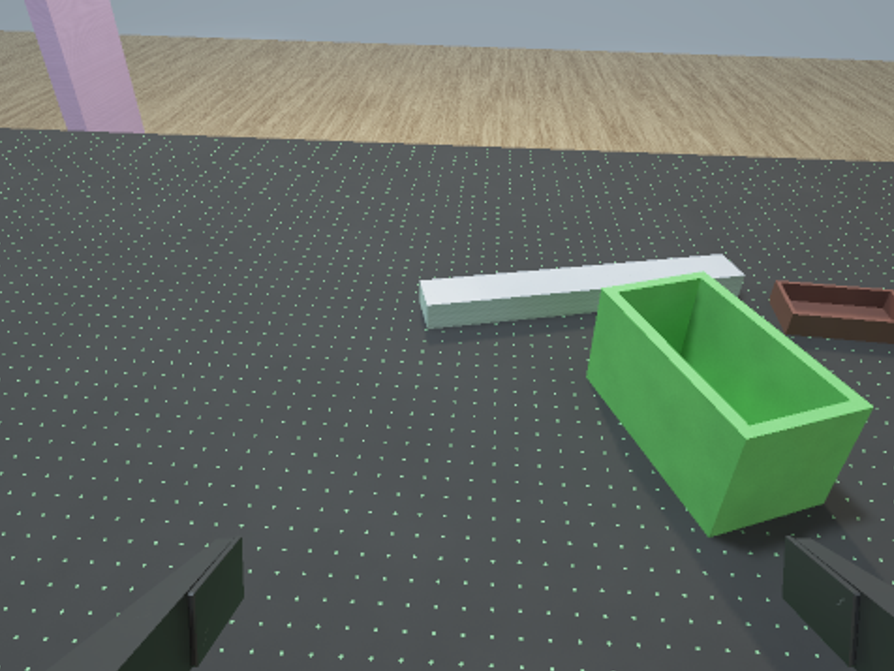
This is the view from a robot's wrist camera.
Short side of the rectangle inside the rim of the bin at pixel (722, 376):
4.5 centimetres
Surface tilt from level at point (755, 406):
90°
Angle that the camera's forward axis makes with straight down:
55°
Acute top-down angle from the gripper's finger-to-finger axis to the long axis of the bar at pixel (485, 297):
12°
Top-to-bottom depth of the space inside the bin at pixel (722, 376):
4.8 centimetres
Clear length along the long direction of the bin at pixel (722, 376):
9.2 centimetres
